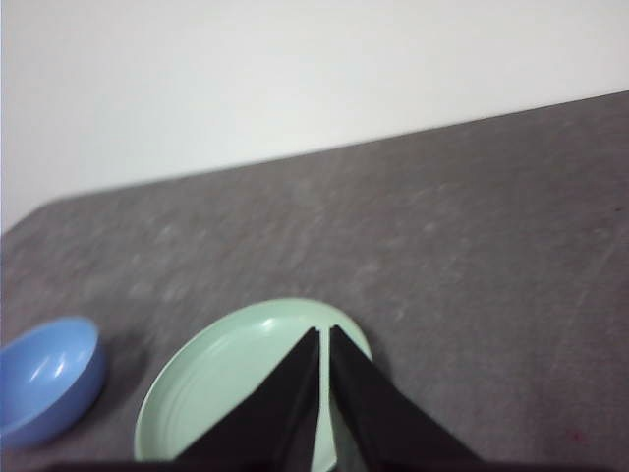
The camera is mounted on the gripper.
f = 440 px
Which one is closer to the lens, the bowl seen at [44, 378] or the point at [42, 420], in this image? The point at [42, 420]
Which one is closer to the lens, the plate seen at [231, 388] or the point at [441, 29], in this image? The plate seen at [231, 388]
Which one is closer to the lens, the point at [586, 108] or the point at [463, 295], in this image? The point at [463, 295]
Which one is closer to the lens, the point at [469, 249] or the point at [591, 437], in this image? The point at [591, 437]
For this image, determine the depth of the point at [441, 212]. Approx. 0.534 m
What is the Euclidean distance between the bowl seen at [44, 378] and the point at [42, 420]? Approx. 0.112 m
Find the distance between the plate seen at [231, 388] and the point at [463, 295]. Approx. 0.229 m
